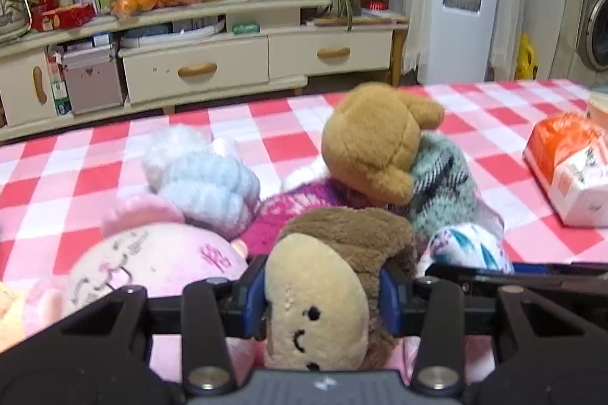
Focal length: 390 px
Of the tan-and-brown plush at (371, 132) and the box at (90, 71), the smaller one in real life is the tan-and-brown plush.
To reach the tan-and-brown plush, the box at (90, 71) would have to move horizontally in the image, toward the right.
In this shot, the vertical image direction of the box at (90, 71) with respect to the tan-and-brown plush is up.
